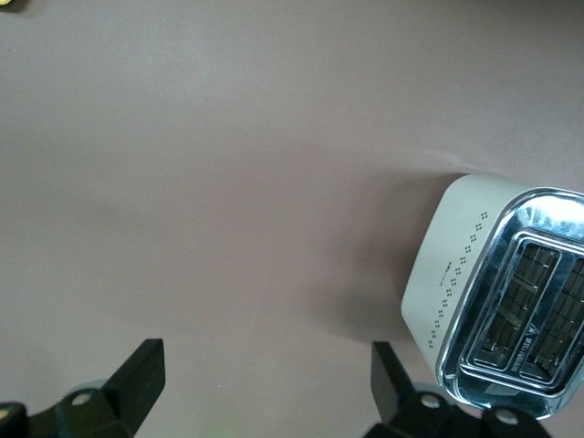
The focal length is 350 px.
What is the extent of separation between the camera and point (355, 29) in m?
0.471

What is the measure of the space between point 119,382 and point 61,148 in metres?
0.521

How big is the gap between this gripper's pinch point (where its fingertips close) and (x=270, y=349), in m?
0.440

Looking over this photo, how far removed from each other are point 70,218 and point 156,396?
0.498 m

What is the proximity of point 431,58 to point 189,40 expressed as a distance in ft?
1.086

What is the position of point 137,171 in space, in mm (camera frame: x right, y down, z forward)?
(-233, -73, 522)

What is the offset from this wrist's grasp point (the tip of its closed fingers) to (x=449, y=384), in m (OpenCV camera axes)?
(0.179, 0.118, 0.215)

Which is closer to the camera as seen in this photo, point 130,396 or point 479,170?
point 130,396

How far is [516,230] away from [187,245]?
0.432 m

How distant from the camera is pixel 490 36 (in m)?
0.467

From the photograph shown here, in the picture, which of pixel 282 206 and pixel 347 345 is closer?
pixel 282 206

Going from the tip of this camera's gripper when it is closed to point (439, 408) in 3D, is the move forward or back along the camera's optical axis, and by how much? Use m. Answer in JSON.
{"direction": "back", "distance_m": 0.063}

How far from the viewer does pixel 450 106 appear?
0.487m

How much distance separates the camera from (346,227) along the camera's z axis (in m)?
0.529

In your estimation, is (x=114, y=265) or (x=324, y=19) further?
(x=114, y=265)

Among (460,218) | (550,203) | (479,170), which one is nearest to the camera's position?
(550,203)

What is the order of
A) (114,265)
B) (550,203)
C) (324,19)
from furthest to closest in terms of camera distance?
(114,265), (324,19), (550,203)

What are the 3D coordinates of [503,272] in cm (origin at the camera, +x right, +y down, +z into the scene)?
(21.0, 5.2, 35.2)

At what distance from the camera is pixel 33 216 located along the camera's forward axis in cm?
54.2

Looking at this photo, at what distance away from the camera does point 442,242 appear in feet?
1.479

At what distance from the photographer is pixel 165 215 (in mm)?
535

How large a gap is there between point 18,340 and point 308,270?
1.655ft

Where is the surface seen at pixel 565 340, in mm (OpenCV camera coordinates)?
(286, 127, 370)

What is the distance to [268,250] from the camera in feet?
1.774

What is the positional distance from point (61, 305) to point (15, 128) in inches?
11.11

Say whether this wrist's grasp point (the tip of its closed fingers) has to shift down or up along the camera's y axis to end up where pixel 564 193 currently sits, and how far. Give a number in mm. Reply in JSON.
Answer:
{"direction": "up", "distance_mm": 85}

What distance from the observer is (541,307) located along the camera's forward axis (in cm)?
36.0
